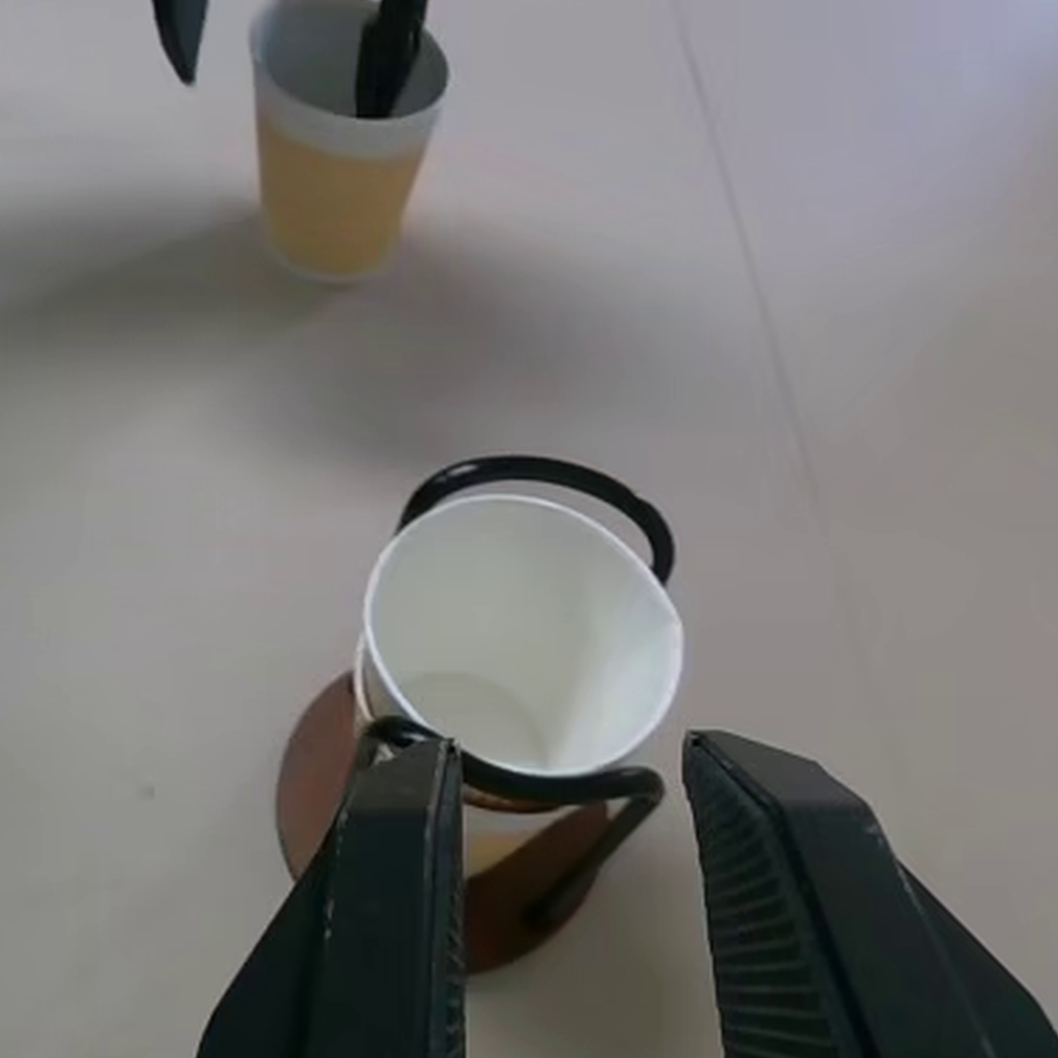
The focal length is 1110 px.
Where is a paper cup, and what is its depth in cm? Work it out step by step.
Pixel: (335, 169)
Edges: (259, 136), (427, 136)
Size in the image = 427 - 259 = 168 px
Actual size ≈ 6.5 cm
Distance from the camera = focal length · actual size / size in the image = 1110 · 6.5 / 168 = 42.9 cm
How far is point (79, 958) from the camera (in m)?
0.324
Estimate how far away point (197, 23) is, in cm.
38.5
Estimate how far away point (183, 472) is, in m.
0.418
